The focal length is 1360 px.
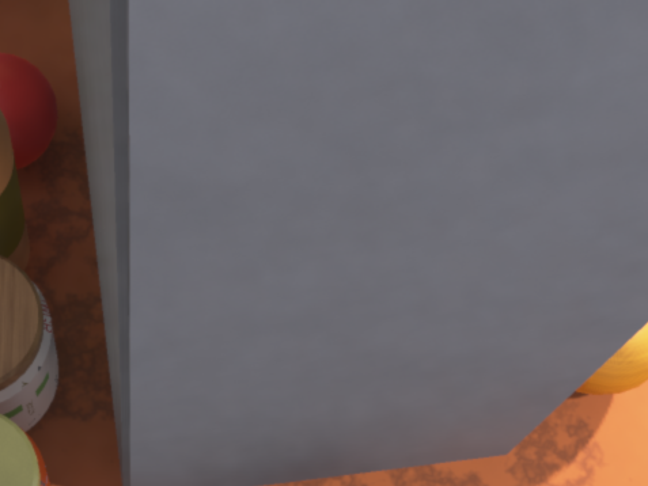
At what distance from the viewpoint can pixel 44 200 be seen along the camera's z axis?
0.781 m

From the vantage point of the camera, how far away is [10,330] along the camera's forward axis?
64.9 cm

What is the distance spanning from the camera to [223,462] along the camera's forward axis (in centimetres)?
66.8

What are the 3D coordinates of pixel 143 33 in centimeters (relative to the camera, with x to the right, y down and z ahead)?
(-3.8, -4.4, 28.6)

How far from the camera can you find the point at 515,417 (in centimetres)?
67.6

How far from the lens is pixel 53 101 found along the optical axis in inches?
29.94

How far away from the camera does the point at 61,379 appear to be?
0.742 m

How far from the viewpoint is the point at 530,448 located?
2.502 feet

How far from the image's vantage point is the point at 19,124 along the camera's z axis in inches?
29.07

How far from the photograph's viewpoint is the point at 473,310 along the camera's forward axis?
1.645 feet
